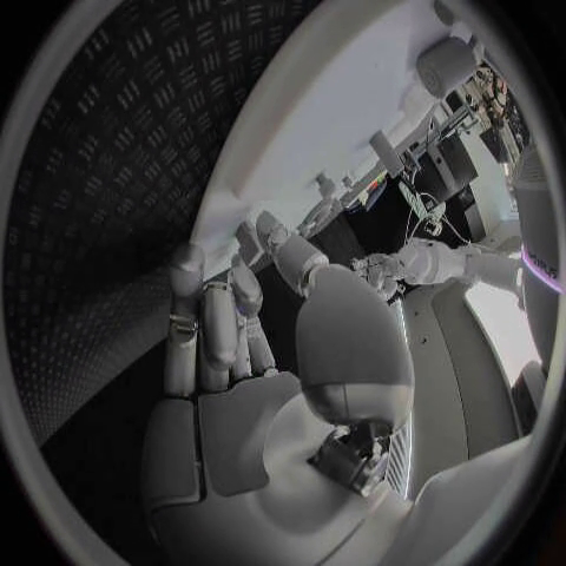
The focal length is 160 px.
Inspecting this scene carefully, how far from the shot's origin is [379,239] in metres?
2.468

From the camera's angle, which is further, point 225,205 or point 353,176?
point 353,176

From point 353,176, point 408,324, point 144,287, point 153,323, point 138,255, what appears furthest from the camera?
point 408,324

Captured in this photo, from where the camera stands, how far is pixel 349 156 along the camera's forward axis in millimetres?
119

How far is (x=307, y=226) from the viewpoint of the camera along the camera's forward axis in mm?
286

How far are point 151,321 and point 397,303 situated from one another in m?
3.358

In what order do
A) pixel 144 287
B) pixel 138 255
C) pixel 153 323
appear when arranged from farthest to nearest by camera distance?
pixel 153 323 → pixel 144 287 → pixel 138 255

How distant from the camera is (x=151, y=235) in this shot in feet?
0.217

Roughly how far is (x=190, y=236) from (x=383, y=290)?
46.0 cm

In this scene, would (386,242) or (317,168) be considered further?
(386,242)

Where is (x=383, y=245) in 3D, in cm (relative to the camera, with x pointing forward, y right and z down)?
(244.2, 187.5, -52.7)

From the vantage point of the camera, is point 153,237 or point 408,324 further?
point 408,324

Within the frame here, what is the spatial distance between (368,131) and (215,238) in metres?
0.140

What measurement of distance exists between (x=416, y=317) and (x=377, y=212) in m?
1.615

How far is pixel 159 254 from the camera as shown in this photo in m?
0.082

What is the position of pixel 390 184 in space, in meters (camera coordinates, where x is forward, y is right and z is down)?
(2.169, 1.965, -1.380)

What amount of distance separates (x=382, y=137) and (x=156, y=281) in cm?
21.2

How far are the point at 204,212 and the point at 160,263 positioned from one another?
1.74 inches

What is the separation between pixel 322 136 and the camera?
0.219 ft

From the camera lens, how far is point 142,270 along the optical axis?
0.077 metres

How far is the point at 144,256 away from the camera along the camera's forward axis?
7.2 cm

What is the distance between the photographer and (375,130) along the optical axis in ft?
0.321

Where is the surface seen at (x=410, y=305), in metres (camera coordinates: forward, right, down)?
(2.261, 2.382, 0.339)
